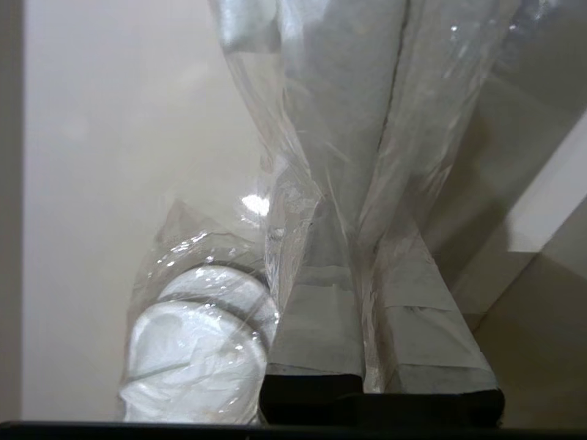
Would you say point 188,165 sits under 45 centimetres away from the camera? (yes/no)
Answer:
Yes
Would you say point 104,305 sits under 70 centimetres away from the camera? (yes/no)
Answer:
Yes
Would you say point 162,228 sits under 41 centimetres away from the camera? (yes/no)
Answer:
Yes
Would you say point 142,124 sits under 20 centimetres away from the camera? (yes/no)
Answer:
No
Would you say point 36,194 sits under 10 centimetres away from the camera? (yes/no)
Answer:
No
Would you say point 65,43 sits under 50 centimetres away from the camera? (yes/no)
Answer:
Yes
